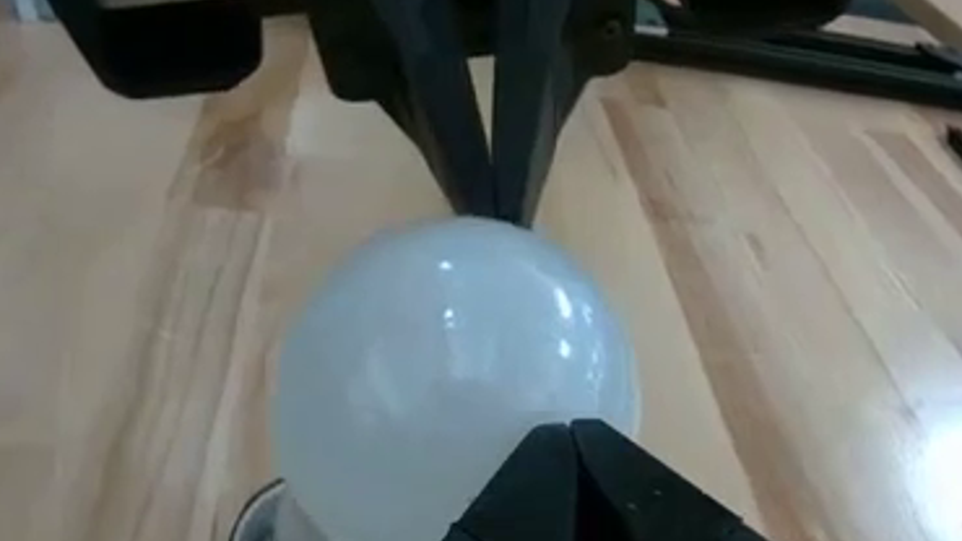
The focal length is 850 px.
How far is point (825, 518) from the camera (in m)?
0.303
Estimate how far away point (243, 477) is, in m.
0.269
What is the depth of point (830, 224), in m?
0.469
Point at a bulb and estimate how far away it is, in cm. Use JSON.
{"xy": [451, 394], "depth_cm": 11.1}
